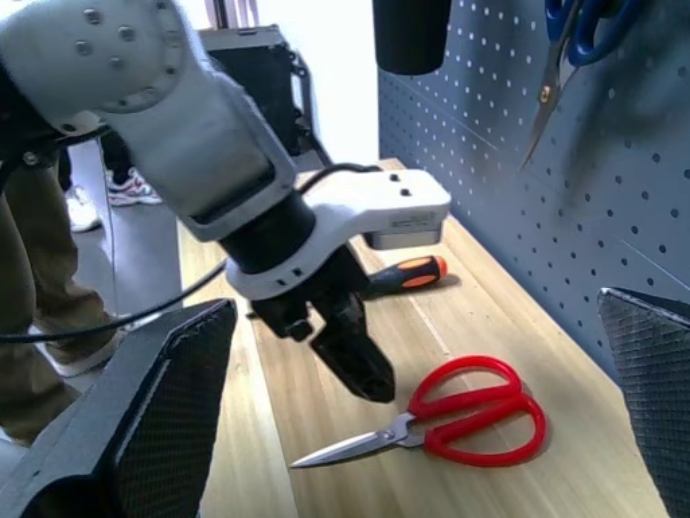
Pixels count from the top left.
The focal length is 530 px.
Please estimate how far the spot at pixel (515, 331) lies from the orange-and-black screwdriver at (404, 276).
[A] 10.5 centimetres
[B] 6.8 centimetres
A
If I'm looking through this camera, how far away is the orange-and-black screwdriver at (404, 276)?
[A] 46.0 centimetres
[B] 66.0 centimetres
A
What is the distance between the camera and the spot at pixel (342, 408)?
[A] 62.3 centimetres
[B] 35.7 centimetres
B
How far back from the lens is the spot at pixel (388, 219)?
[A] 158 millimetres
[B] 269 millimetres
B
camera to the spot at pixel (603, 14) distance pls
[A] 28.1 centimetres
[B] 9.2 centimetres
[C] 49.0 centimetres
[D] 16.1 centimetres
A
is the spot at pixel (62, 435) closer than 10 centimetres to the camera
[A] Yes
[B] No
A
